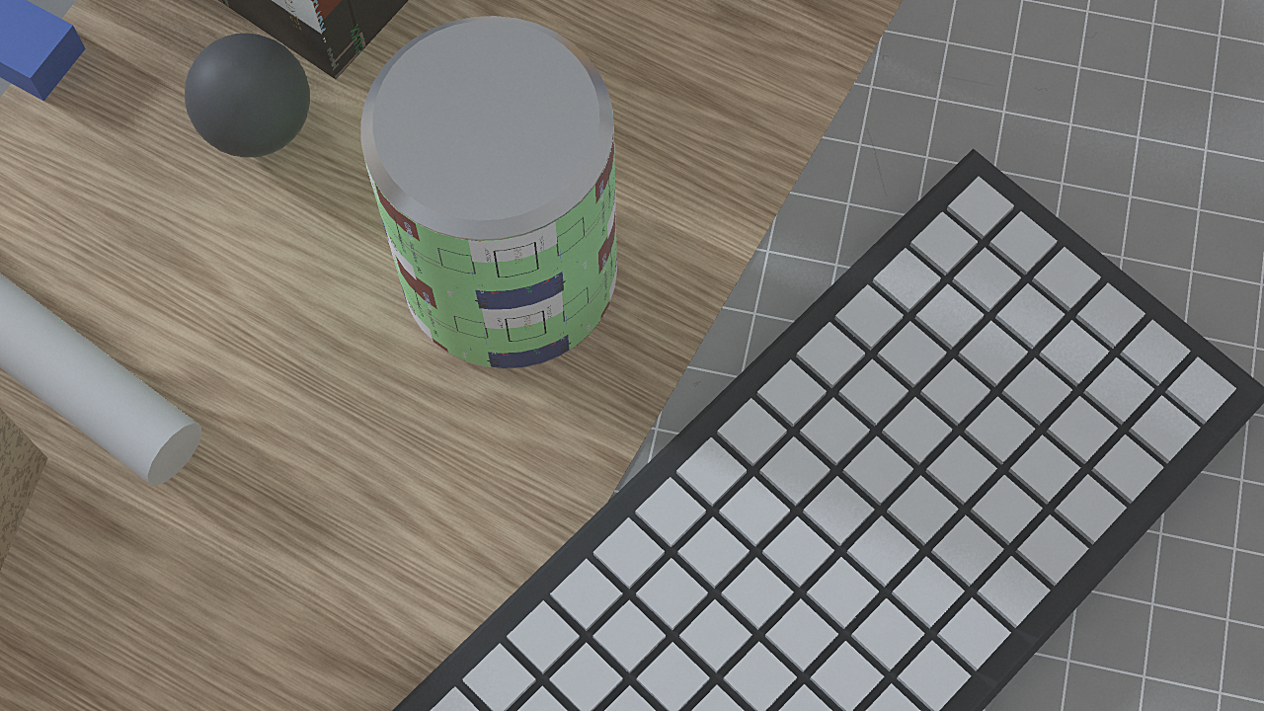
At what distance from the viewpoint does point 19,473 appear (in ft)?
1.923

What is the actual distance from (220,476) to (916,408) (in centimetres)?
23.1

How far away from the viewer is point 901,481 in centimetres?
58.5

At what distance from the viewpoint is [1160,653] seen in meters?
0.582

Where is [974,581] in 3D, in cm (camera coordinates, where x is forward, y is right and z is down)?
(57.4, 10.8, 7.1)

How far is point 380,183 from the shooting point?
0.524 m

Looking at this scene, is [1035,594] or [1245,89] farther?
[1245,89]

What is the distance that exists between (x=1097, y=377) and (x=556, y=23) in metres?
0.233

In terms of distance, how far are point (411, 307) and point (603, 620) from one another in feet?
0.410

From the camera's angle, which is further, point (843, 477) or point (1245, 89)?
point (1245, 89)

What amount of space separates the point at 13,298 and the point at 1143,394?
1.224ft

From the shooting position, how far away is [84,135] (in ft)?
2.136

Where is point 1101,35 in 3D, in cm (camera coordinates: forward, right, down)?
(66.7, 17.2, -11.7)

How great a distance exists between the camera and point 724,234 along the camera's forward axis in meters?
0.636

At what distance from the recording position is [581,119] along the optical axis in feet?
1.734

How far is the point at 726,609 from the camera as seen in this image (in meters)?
0.573

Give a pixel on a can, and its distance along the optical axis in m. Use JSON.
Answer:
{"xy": [496, 188], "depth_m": 0.520}

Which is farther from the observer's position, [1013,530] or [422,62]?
[1013,530]
